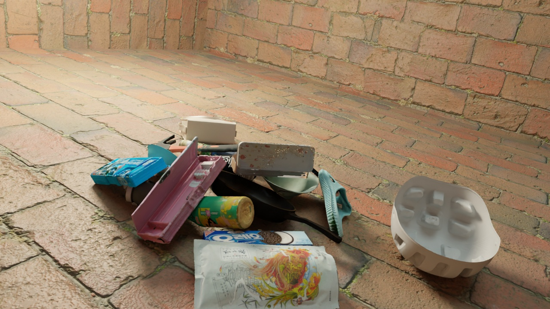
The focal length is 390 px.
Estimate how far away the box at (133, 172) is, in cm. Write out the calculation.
Endpoints: (91, 173), (161, 171)
Physical size ≈ 17.1 cm
Size in pixels = sqrt((161 - 91)^2 + (173 - 171)^2) = 70 px
Depth = focal length * physical size / size in pixels = 390 * 17.1 / 70 = 95.3 cm
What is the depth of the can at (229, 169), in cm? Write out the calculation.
Endpoints: (210, 155), (255, 177)
Physical size ≈ 14.5 cm
Size in pixels = sqrt((255 - 210)^2 + (177 - 155)^2) = 50 px
Depth = focal length * physical size / size in pixels = 390 * 14.5 / 50 = 113.1 cm
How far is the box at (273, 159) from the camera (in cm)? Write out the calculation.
Endpoints: (232, 157), (313, 162)
Physical size ≈ 22.4 cm
Size in pixels = sqrt((313 - 232)^2 + (162 - 157)^2) = 81 px
Depth = focal length * physical size / size in pixels = 390 * 22.4 / 81 = 107.9 cm
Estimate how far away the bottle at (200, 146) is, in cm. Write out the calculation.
Endpoints: (179, 145), (211, 152)
Physical size ≈ 11.1 cm
Size in pixels = sqrt((211 - 179)^2 + (152 - 145)^2) = 33 px
Depth = focal length * physical size / size in pixels = 390 * 11.1 / 33 = 131.2 cm
